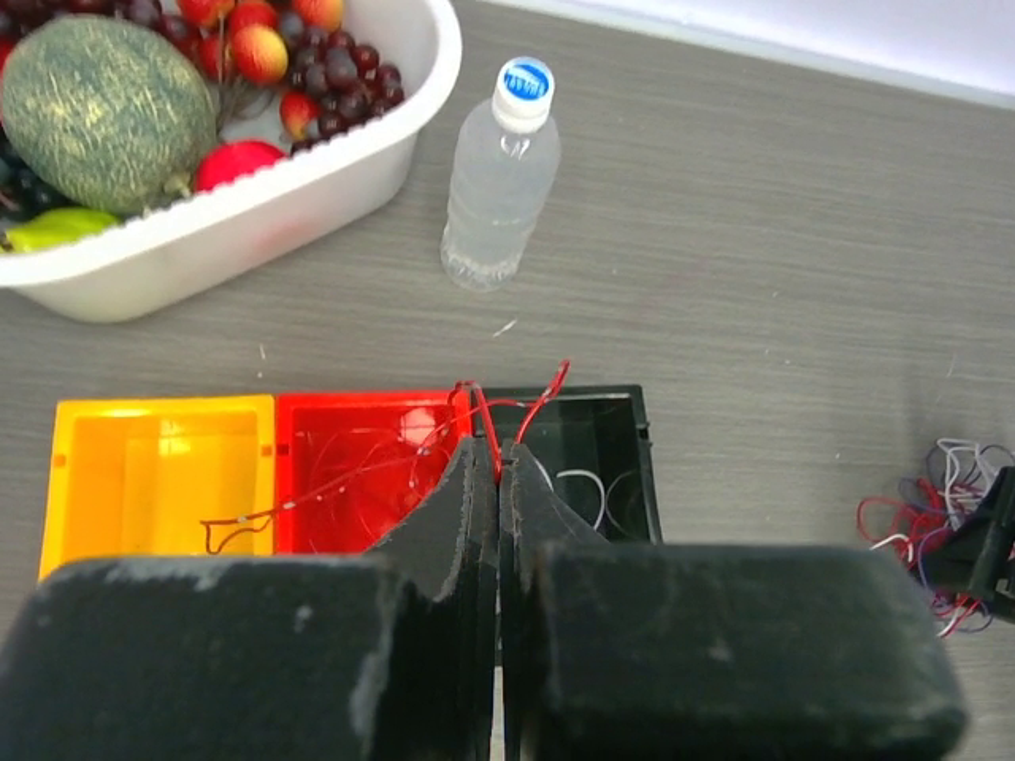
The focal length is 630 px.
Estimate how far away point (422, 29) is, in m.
0.414
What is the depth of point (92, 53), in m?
0.362
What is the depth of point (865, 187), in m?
0.619
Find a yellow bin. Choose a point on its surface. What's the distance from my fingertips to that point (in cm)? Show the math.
Where the fingertips would meet: pixel (495, 460), depth ≈ 14.9 cm
Yellow bin: pixel (143, 468), depth ≈ 42.1 cm
Ahead = object depth - fingertip depth = 42.1 - 14.9 = 27.2 cm
Right of the fingertips ≈ -24.6 cm
Down from the fingertips ≈ 4.0 cm
Straight-line distance = √(ahead² + right² + down²) = √(27.2² + (-24.6)² + 4.0²) = 36.9 cm
